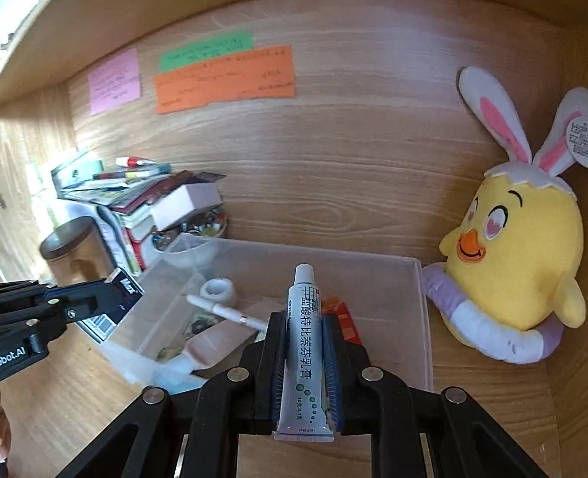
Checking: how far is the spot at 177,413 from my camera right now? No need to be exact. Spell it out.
six centimetres

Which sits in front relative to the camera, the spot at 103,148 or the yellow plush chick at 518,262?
the yellow plush chick at 518,262

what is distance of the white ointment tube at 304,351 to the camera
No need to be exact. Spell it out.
ten centimetres

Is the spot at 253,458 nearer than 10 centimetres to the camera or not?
no

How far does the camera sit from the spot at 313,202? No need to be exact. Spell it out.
thirty-four centimetres

